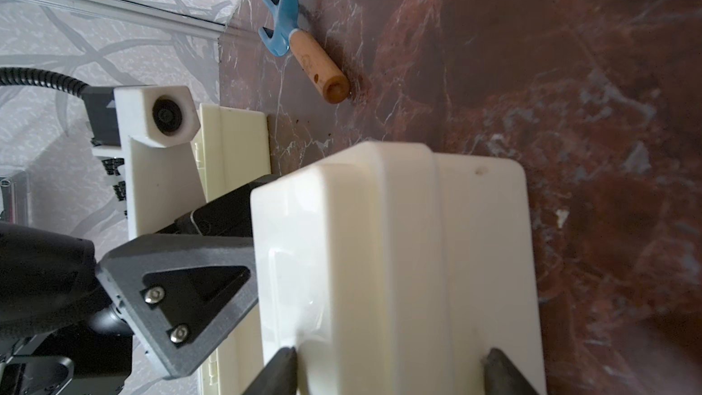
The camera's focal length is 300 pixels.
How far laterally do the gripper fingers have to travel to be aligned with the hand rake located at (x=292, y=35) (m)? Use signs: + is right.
-0.084
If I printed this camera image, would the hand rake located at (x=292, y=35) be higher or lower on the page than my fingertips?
higher
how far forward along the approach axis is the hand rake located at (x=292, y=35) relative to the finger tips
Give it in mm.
224
